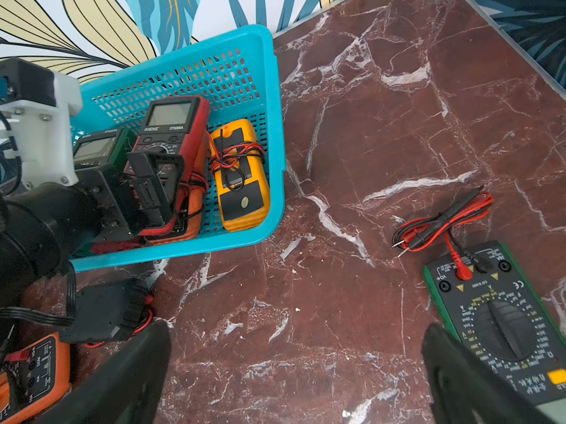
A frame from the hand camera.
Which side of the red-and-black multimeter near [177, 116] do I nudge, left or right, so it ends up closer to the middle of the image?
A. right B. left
B. left
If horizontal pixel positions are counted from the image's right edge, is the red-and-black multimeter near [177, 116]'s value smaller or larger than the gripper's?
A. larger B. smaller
A. larger
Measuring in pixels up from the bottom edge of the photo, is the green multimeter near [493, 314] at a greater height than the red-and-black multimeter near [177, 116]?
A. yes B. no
B. no
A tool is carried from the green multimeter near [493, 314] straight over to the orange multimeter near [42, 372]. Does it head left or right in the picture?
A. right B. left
B. left
